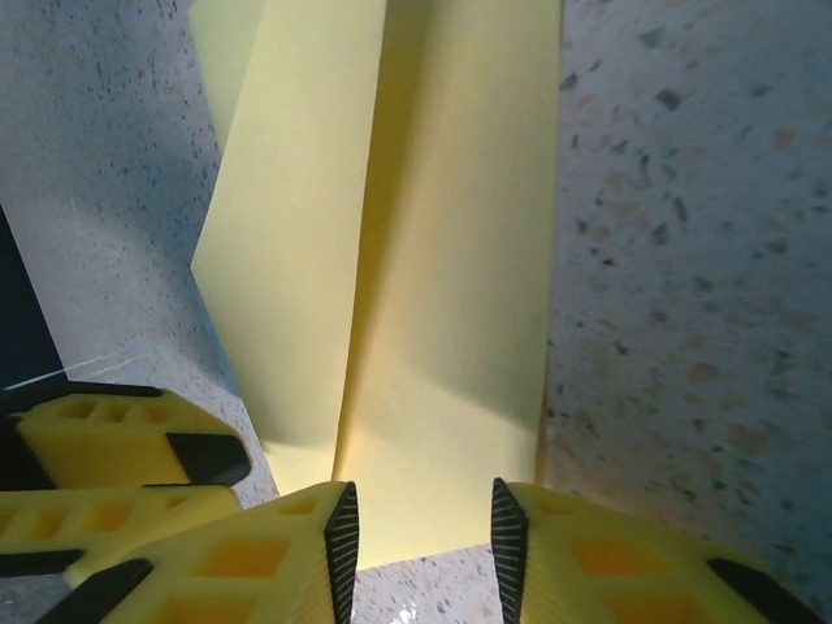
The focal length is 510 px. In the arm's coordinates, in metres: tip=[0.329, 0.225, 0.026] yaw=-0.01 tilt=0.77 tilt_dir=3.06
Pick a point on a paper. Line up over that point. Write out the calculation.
Paper: at (443, 380)
Going straight down, the gripper lands at: (490, 456)
Error right in the picture ~ -0.013 m
Error up in the picture ~ 0.013 m
Picture right, in the arm's axes = (cos(yaw), sin(yaw)) = (cos(-0.01), sin(-0.01)) = (1.000, -0.010)
Picture up, in the arm's axes = (-sin(yaw), cos(yaw)) = (0.010, 1.000)
Move = error right * picture right + error up * picture up = -0.013 * (1.000, -0.010) + 0.013 * (0.010, 1.000) = (-0.013, 0.013) m
Goal = tip + move = (0.329, 0.225) + (-0.013, 0.013) = (0.316, 0.238) m
Distance to move = sqrt((-0.013)**2 + 0.013**2) = 0.018 m
Already lined up (within 0.02 m)? 0.018 < 0.02, so yes
